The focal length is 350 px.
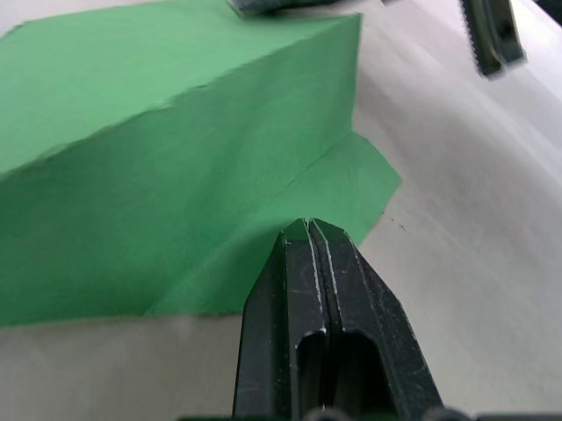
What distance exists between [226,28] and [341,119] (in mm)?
52

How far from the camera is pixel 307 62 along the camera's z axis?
9.8 centimetres

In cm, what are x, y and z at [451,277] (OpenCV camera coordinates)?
(5.7, 2.3, 11.4)

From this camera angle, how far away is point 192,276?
86 millimetres

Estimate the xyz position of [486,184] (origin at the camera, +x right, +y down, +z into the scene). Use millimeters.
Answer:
(90, -11, 151)

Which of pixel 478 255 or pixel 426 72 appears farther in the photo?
pixel 426 72

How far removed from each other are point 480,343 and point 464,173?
0.075 metres

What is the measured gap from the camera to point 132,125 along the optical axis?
0.061 metres

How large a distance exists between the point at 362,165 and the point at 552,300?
3.46 inches

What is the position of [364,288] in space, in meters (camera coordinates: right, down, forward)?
(0.016, 0.015, 0.065)

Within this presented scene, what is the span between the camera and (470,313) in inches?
4.26

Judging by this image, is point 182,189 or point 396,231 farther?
point 396,231

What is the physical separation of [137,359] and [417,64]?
187mm

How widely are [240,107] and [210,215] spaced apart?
27 mm

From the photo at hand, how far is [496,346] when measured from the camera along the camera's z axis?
105 millimetres

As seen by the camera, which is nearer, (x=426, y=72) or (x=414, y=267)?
(x=414, y=267)

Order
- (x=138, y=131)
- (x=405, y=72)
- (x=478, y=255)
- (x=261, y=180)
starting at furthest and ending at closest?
1. (x=405, y=72)
2. (x=478, y=255)
3. (x=261, y=180)
4. (x=138, y=131)

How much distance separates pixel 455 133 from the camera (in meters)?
0.164

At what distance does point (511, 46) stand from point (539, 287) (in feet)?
0.292

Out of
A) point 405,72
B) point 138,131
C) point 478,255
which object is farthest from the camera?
point 405,72

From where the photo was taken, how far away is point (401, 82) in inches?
6.61

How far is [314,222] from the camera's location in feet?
0.286

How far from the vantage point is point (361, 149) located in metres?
0.129
